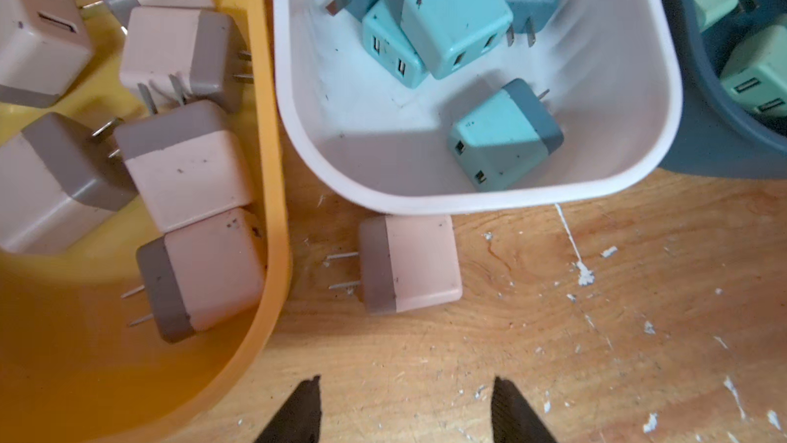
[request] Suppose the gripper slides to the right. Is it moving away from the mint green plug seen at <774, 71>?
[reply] no
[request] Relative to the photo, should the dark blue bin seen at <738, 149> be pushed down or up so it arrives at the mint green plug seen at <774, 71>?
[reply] up
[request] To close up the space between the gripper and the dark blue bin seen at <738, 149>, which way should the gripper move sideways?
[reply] right
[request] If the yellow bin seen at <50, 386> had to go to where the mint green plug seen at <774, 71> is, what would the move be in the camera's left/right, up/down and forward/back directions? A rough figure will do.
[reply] 37cm right, 15cm up, 4cm forward
